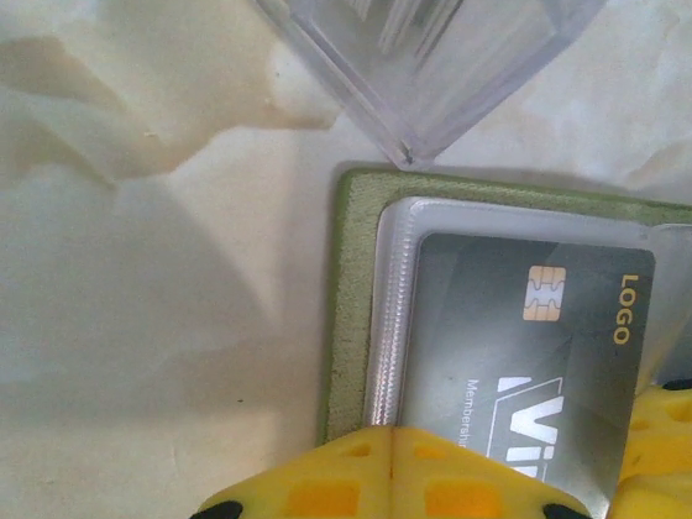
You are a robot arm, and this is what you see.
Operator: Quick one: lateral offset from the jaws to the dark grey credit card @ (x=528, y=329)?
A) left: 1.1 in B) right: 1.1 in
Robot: B
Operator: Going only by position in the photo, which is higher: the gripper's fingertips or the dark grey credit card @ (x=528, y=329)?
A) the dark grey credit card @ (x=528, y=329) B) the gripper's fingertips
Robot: A
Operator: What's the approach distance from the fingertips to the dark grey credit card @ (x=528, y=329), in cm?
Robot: 1.5 cm.
